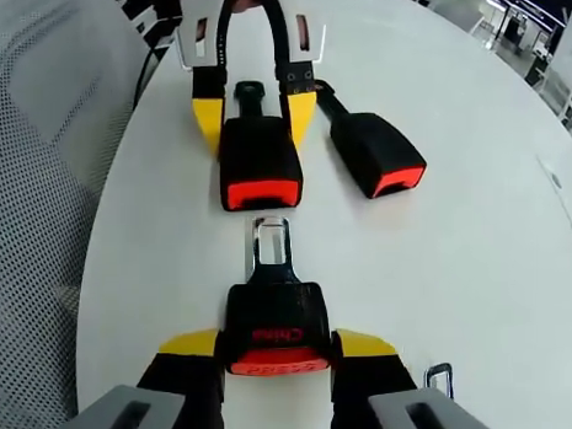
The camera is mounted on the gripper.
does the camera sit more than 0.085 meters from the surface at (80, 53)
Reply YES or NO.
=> YES
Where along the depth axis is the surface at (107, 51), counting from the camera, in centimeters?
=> Roughly 19.0 centimeters.
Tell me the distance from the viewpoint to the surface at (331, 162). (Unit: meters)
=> Estimated at 0.199 meters.
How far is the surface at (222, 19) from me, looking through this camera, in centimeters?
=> About 13.0 centimeters from the camera.
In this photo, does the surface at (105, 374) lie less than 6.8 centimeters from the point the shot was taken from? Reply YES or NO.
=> NO
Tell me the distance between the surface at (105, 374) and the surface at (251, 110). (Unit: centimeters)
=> roughly 22.9 centimeters
